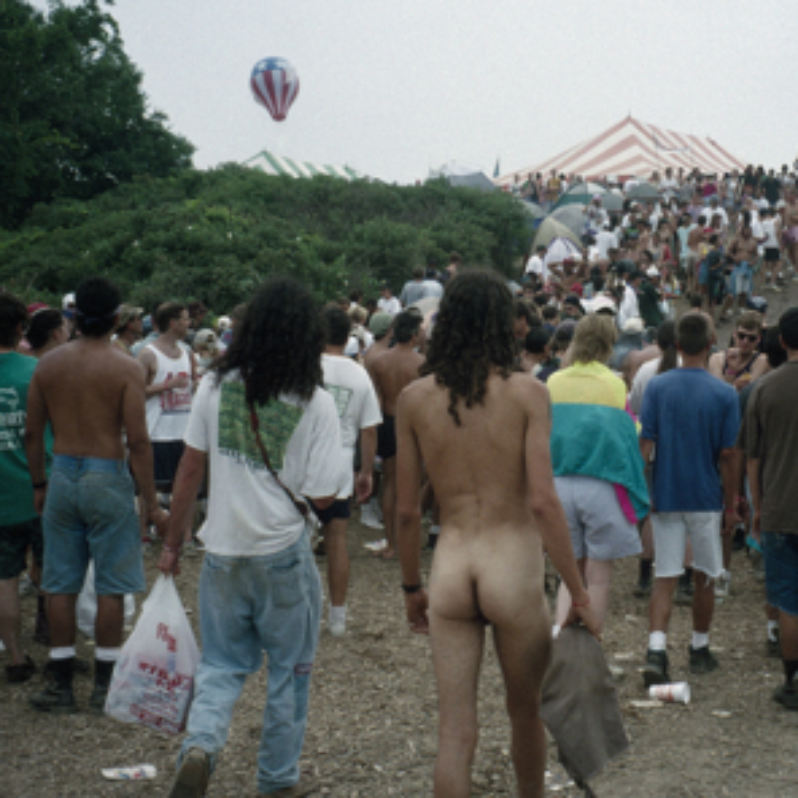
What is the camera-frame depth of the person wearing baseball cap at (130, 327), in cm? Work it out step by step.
Edge pixels: (133, 306), (125, 352)
Real span parallel to the image plane ≈ 34.7 cm
Span in the image = √((133 - 125)² + (352 - 306)²) = 47 px
Focal length ≈ 910 px
Distance from the camera = focal length · real span / span in the image = 910 · 34.7 / 47 = 671.9 cm
